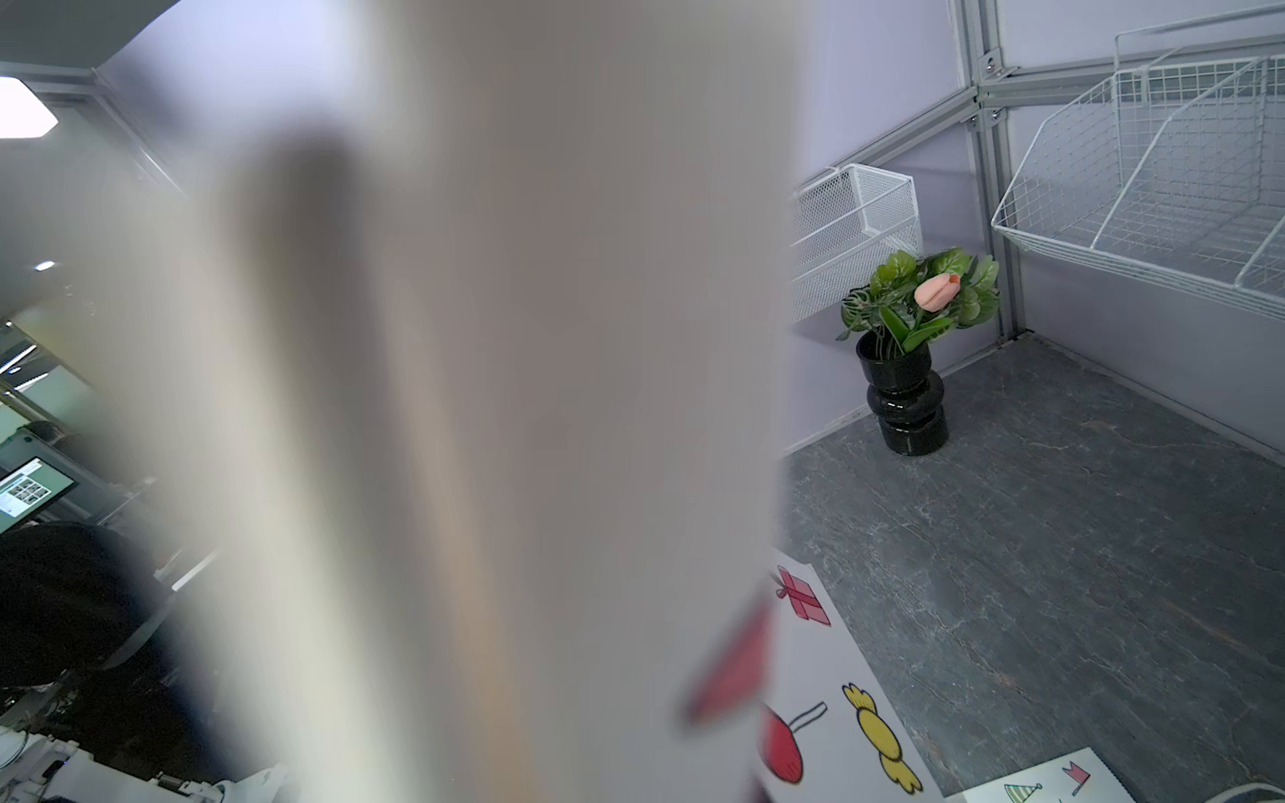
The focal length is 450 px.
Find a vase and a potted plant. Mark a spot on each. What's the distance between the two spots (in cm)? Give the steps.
Vase: pixel (907, 391), depth ≈ 64.5 cm
Potted plant: pixel (925, 296), depth ≈ 51.5 cm
Offset in the image plane ≈ 11.5 cm
Depth offset = 64.5 - 51.5 = 13.0 cm
Straight-line distance = sqrt(offset in the image plane^2 + depth offset^2) = sqrt(11.5^2 + 13.0^2) = 17.4 cm
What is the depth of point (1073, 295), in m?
0.661
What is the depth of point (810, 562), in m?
0.653
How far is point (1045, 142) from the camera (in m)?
0.577
